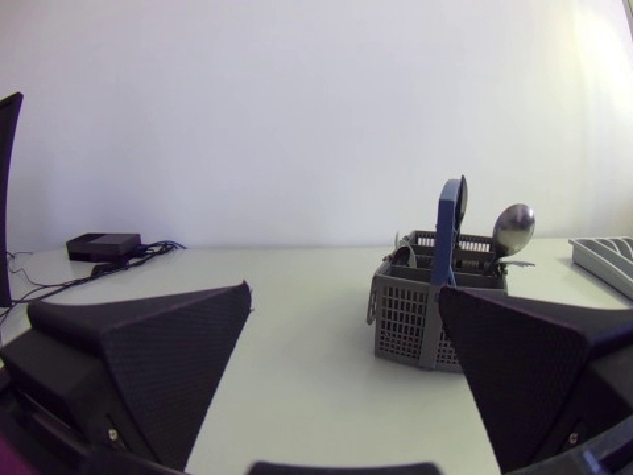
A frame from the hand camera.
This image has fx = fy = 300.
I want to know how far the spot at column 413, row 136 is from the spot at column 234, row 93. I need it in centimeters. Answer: 50 centimeters.
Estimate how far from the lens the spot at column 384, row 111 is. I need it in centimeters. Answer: 73 centimeters.
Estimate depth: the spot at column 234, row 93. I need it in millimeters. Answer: 720 millimeters.
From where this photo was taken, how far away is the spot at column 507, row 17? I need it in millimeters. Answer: 621 millimeters.
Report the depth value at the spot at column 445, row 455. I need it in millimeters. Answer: 199 millimeters.
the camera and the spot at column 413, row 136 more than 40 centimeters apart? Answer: Yep.
